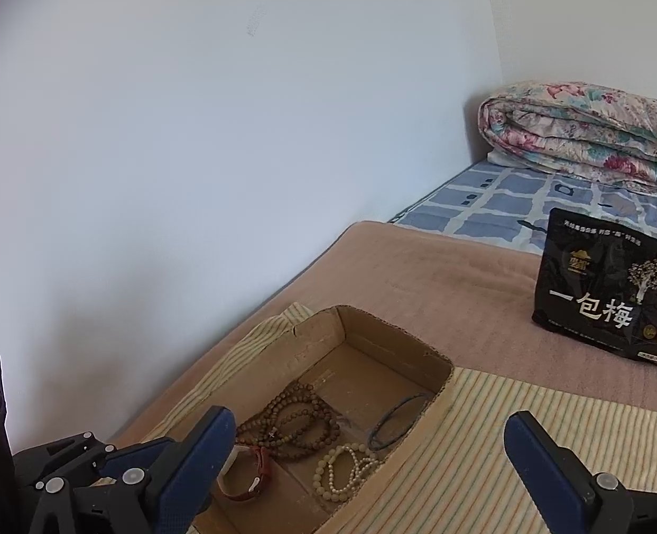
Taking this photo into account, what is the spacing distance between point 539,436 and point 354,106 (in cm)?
65.5

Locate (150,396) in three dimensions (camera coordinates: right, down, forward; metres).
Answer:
(-0.279, 0.184, 0.413)

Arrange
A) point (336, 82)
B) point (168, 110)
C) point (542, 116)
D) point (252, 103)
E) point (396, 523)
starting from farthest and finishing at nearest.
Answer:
point (542, 116) → point (336, 82) → point (252, 103) → point (168, 110) → point (396, 523)

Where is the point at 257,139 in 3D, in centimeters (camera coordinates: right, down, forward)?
(-11.4, -20.1, 47.6)

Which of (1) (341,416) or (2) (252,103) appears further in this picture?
(2) (252,103)

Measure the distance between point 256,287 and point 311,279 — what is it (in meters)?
0.10

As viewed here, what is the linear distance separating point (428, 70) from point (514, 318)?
0.73m

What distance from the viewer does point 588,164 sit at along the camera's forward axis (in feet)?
2.46

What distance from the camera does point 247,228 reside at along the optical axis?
50.0cm

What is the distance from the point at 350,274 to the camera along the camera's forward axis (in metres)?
0.54

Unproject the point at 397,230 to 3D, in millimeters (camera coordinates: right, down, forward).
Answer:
(132, -72, 623)

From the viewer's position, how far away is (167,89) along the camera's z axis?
0.35 metres

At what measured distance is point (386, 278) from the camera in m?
0.51

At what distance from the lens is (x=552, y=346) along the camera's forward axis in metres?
0.31

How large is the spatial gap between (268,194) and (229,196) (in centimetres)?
7.3

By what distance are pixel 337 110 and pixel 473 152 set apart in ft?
2.30

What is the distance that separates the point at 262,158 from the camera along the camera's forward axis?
491mm

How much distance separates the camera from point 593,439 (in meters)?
0.20

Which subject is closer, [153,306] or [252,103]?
[153,306]

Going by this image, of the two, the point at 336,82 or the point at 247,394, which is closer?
the point at 247,394

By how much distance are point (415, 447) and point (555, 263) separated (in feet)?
0.84

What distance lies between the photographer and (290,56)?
470mm

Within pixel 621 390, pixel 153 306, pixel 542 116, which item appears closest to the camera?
pixel 621 390
